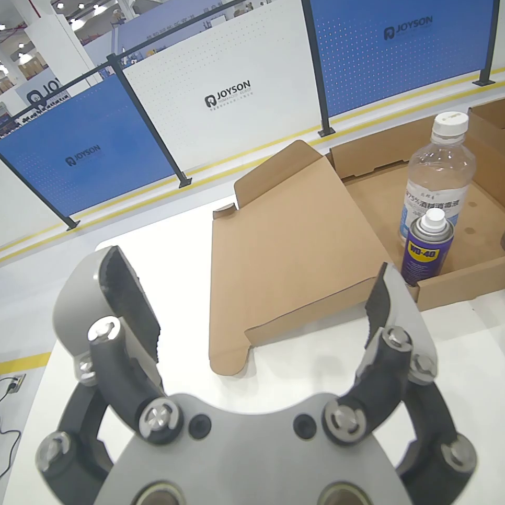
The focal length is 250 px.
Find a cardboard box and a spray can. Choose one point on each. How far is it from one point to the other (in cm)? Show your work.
Cardboard box: pixel (297, 253), depth ≈ 37.6 cm
Spray can: pixel (430, 233), depth ≈ 25.5 cm
Offset in the image plane ≈ 11.9 cm
Depth offset = 37.6 − 25.5 = 12.1 cm
Straight-line distance = √(offset in the image plane² + depth offset²) = √(11.9² + 12.1²) = 17.0 cm
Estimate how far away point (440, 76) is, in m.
2.08
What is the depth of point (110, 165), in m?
2.42
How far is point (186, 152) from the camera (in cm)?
241.0
